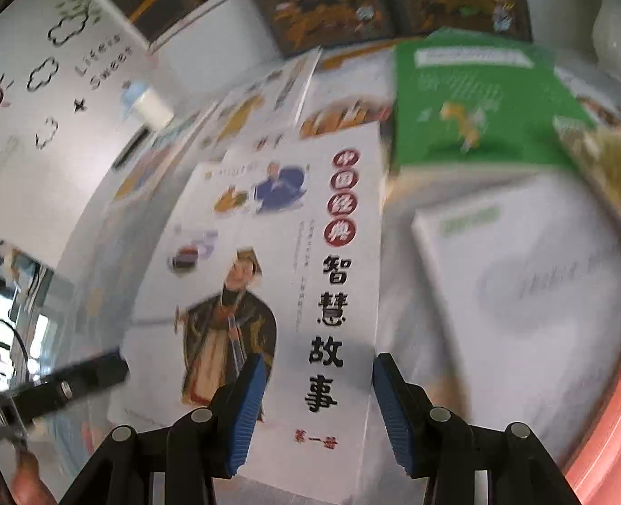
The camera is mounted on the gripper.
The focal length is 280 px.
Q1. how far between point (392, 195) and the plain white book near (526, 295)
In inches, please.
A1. 3.7 inches.

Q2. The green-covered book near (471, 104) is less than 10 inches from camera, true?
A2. Yes.

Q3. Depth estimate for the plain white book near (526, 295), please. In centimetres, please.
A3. 10.2 centimetres.

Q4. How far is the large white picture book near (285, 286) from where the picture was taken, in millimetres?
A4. 153 millimetres.

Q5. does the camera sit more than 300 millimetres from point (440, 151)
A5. No.

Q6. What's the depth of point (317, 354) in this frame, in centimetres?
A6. 12.8 centimetres.

